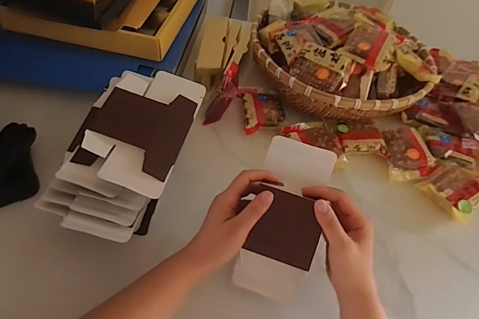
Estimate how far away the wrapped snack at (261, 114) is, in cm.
67.0
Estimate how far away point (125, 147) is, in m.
0.50
